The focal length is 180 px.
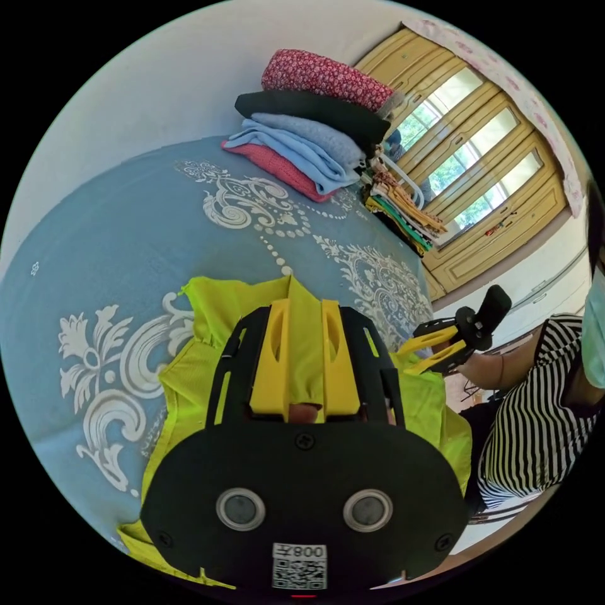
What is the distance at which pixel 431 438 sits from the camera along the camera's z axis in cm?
30.1

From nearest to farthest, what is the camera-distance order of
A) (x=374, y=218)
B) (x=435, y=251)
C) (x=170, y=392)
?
(x=170, y=392), (x=374, y=218), (x=435, y=251)

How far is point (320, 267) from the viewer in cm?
36.2

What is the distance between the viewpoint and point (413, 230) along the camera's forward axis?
2.451ft

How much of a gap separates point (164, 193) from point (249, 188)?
0.205m

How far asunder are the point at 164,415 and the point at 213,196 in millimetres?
393

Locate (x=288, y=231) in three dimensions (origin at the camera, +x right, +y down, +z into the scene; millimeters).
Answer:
(-37, -166, 365)

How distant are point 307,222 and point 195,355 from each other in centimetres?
38.6

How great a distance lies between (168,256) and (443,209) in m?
1.723

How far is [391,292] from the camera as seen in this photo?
47.6 cm

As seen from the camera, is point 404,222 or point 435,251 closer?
point 404,222

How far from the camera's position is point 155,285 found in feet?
0.622

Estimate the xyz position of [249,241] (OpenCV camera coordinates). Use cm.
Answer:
(-10.1, -12.0, 29.9)

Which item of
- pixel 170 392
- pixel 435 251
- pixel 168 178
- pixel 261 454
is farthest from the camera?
pixel 435 251

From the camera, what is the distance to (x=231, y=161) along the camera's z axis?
0.396m

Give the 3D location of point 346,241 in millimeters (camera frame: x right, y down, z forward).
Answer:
(119, -190, 474)

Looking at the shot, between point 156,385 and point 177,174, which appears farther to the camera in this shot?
point 177,174

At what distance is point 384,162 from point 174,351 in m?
1.495

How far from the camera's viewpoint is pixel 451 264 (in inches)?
52.87

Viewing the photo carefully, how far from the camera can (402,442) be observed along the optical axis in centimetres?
4.4

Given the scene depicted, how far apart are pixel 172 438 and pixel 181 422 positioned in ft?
0.077

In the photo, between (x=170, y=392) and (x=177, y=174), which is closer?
(x=170, y=392)

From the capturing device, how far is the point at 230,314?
197mm
